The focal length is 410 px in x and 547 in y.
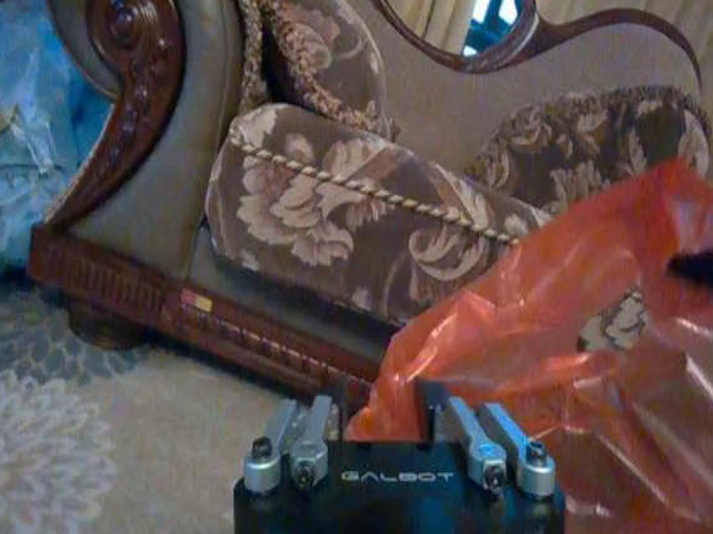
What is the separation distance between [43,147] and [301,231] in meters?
0.537

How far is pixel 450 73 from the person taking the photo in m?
1.522

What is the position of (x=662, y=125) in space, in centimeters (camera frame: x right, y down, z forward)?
(102.1, -35.6, 133.6)

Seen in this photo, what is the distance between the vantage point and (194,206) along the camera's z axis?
72.9 cm

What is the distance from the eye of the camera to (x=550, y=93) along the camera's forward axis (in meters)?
1.507

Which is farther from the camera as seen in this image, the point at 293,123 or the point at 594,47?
the point at 594,47

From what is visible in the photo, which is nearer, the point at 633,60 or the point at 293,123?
the point at 293,123

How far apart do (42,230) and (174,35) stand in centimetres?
36.0

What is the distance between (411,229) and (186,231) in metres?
0.402

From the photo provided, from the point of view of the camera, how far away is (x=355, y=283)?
679mm

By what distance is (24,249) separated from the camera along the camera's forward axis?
2.461 feet

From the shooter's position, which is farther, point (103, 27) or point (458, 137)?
point (458, 137)

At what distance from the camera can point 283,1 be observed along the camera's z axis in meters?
0.735

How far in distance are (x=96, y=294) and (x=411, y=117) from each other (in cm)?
105.8

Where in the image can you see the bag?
[560,343]

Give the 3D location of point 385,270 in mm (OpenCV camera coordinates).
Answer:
(48, 4, 679)

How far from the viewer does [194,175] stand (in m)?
0.713

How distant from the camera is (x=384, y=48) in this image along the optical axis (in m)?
1.467
